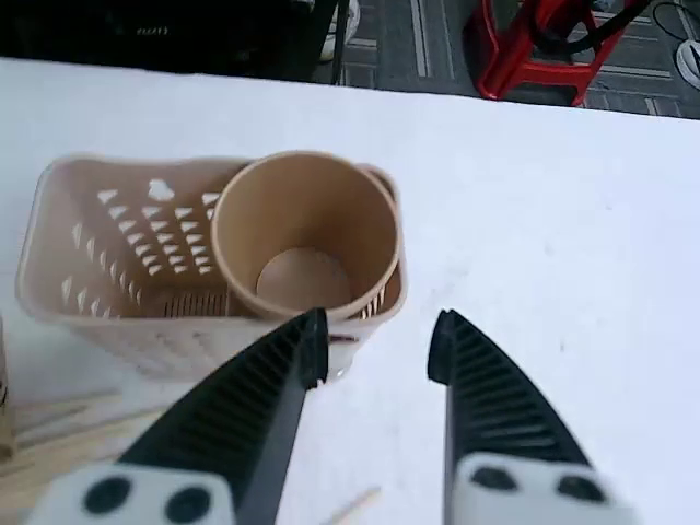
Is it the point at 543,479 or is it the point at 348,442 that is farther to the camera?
the point at 348,442

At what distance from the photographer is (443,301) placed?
14.38 inches

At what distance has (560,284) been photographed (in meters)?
0.383

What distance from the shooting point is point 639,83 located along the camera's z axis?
1.566 meters

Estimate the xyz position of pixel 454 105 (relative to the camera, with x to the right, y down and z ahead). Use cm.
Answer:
(8.5, -14.0, 43.9)

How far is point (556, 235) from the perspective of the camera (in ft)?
1.310

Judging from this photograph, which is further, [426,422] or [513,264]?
[513,264]

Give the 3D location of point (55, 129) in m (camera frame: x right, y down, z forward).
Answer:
(-0.232, -0.102, 0.379)

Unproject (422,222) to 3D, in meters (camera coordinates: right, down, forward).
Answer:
(0.051, -0.032, 0.389)

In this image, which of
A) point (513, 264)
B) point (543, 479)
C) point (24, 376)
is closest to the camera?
point (543, 479)

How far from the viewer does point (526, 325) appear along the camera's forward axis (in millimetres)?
366

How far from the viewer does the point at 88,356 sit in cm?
31.8

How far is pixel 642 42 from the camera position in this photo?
5.415 ft

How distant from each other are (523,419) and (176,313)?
11.20 inches

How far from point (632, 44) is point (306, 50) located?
4.505 ft

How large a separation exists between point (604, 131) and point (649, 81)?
140.8 centimetres

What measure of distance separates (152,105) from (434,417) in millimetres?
324

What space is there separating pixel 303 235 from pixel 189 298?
0.443 ft

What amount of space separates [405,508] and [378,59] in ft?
4.285

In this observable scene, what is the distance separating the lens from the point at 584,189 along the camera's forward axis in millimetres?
420

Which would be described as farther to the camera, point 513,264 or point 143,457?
point 513,264

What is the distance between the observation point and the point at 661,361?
0.368 m

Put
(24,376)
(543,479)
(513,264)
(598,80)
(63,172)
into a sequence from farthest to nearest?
(598,80) > (513,264) > (24,376) > (63,172) > (543,479)
